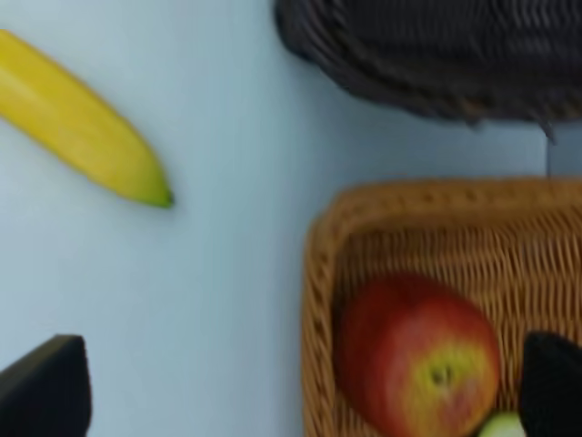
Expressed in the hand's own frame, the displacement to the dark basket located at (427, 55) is seven centimetres to the right, four centimetres up and twenty-three centimetres forward.
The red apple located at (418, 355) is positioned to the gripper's right.
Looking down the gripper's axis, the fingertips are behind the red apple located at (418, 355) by eleven centimetres.
